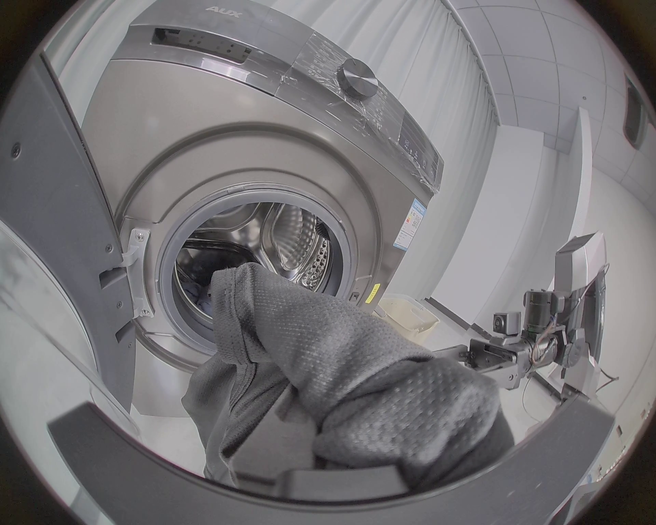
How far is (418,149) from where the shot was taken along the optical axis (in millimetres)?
270

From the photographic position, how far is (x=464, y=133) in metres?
1.11

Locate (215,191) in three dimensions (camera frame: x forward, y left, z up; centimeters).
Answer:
(17.3, 12.7, 8.0)

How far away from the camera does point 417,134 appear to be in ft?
0.85

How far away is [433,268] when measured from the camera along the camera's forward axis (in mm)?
1806

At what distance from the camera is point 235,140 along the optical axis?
15.8 cm

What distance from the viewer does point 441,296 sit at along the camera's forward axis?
211.6cm

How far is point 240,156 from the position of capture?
17.1cm

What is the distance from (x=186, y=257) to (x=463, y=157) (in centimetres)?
208.5

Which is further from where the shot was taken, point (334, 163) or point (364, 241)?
point (364, 241)

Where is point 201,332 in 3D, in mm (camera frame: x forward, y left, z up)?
(258, 223, -124)

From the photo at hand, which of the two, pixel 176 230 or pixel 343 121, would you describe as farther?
pixel 343 121

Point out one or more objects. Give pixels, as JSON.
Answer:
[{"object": "garment", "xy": [355, 384]}]

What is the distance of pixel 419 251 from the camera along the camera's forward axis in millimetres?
1447

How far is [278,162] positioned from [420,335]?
2.736ft

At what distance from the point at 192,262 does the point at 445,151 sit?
65.88 inches

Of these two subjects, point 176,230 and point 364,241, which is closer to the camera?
point 176,230

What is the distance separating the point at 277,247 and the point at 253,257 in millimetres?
84
